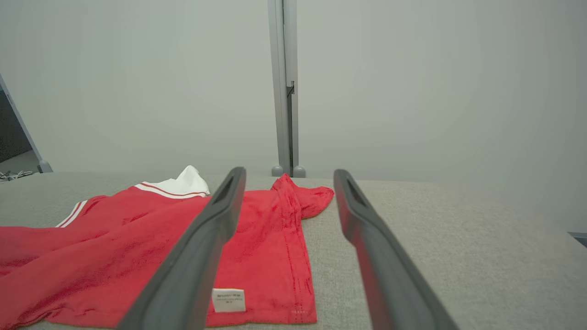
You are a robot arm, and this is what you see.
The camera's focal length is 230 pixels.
When you look at this picture and think about how far things are from the camera, which would you say is nearer, pixel (299, 88) or pixel (249, 161)? Answer in a sentence. Comparing pixel (299, 88) with pixel (249, 161), the nearer to the camera is pixel (299, 88).
Please report the distance between the lens and pixel (532, 265). No need to be exact. Answer in a sentence. The camera is separated from pixel (532, 265) by 23 cm.
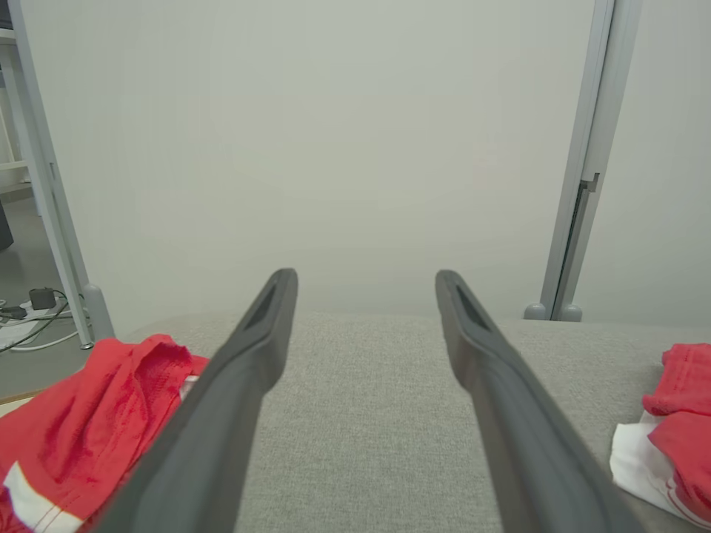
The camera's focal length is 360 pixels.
When you look at this picture and think about how far things are from the camera, which would you say is nearer, pixel (708, 408) or pixel (613, 257)? Answer in a sentence. Comparing pixel (708, 408) with pixel (613, 257), the nearer to the camera is pixel (708, 408).
Please report the distance between the lens and pixel (38, 336). No need to be exact. Answer in a sentence. The camera is separated from pixel (38, 336) by 108 cm.
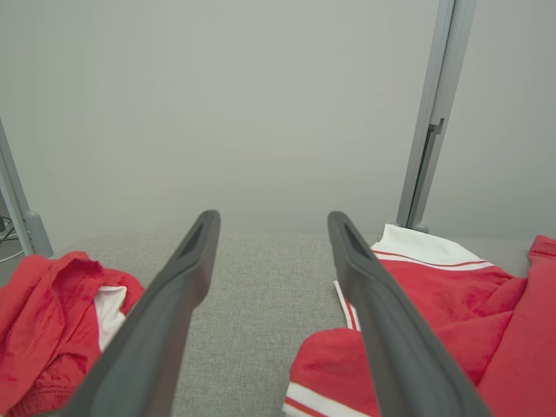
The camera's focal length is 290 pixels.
When you look at this picture and think about how far things are from the camera, which would you say is nearer, pixel (299, 375) or pixel (36, 30)? Answer in a sentence. Comparing pixel (299, 375) with pixel (36, 30), the nearer to the camera is pixel (299, 375).
Please report the distance between the lens and pixel (200, 358). No need to be exact. Answer in a sentence. The camera is separated from pixel (200, 358) by 23 cm.
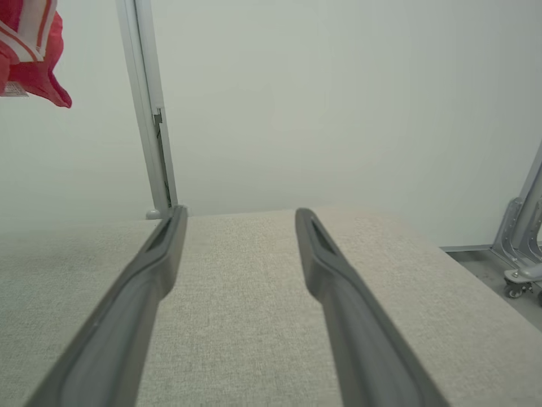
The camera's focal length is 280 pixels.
When you look at this picture and think about how far things are from the camera, which would you say is nearer, pixel (499, 218) or pixel (267, 72)? Answer in a sentence. Comparing pixel (499, 218) with pixel (267, 72), the nearer to the camera is pixel (267, 72).
Please report the distance between the lens and pixel (196, 29). No need to be exact. Answer in a sentence. The camera is separated from pixel (196, 29) by 55 cm.
